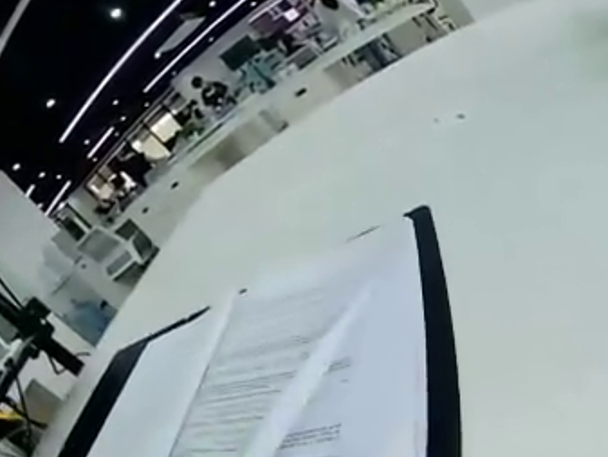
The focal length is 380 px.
In camera coordinates, pixel (11, 228) has a depth of 142.0 inches.
Between pixel (105, 116) and pixel (486, 268), the object deeper in the scene is pixel (105, 116).
The printed page at (309, 362) lies at a distance from pixel (486, 268) of about 5.0 inches.
Seen from the camera, pixel (105, 242) lies further off than pixel (430, 365) by about 112.3 inches.
